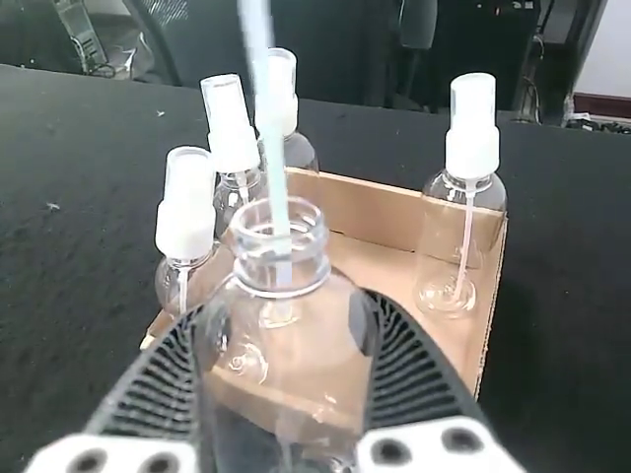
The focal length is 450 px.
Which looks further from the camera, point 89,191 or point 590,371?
point 89,191

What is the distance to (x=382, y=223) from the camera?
0.324m

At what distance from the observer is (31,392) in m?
0.285

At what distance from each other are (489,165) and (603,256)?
0.154 m

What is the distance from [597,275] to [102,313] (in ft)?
1.102

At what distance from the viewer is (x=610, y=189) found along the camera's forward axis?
34.1 cm

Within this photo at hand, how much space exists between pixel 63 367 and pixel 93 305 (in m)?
0.047

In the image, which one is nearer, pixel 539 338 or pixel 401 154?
pixel 539 338

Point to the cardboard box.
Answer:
(394, 258)

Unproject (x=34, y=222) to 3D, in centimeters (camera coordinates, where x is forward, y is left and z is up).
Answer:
(39.4, 24.2, 0.9)

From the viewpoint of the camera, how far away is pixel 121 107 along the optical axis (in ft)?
1.646

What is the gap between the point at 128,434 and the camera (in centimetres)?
8.1

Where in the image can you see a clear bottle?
(281,335)

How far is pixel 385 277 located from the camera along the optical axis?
31.8 centimetres

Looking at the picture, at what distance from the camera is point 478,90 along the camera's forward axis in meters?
0.189

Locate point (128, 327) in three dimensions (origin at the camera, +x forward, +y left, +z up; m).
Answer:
(0.309, 0.125, -0.065)

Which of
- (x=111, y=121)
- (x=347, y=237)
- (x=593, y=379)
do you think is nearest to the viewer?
(x=593, y=379)

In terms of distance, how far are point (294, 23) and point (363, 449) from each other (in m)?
0.821

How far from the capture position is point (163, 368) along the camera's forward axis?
0.098 m
